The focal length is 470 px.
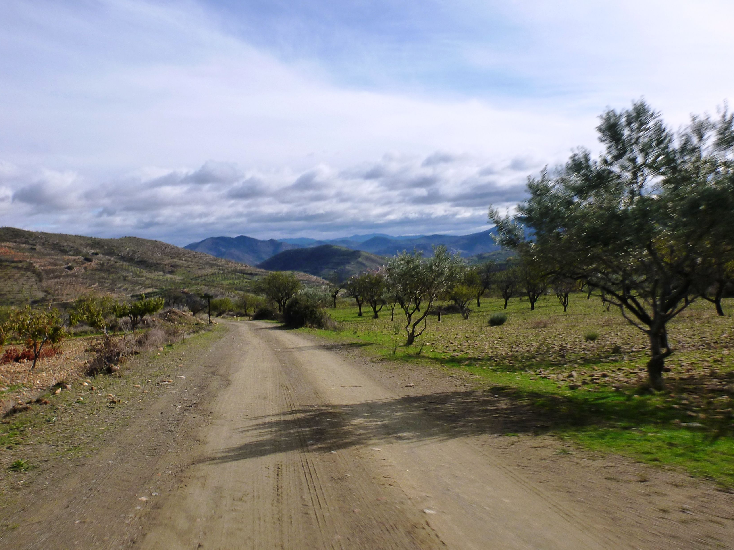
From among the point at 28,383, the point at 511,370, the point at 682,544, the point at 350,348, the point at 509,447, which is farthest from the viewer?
the point at 350,348

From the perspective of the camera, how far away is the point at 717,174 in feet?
33.9

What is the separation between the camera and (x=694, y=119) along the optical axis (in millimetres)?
11408

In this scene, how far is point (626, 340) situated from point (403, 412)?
49.2 feet

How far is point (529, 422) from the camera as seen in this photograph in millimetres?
9594

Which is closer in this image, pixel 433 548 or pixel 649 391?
pixel 433 548

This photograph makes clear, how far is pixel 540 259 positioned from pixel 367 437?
6.79 m

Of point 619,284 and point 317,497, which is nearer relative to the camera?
point 317,497

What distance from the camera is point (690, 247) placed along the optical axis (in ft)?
33.9

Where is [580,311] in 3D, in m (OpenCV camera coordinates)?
(21.08, 3.57, 48.12)

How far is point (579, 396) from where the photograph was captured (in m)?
11.5

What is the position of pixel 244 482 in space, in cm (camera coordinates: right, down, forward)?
(-173, 290, 666)

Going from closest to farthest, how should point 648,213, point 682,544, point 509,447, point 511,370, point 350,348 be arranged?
point 682,544 → point 509,447 → point 648,213 → point 511,370 → point 350,348

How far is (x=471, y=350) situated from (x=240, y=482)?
669 inches

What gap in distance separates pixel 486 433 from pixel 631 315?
101ft

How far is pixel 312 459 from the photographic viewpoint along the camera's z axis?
7.61 m

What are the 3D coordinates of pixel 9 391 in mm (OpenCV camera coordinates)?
(-14203, 4627, 18245)

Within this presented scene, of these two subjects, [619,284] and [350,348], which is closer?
[619,284]

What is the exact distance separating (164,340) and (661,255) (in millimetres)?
26210

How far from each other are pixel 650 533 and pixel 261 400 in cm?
922

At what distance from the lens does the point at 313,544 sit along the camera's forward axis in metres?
4.91

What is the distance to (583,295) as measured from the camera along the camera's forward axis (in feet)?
253

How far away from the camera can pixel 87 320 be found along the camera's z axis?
39492 millimetres
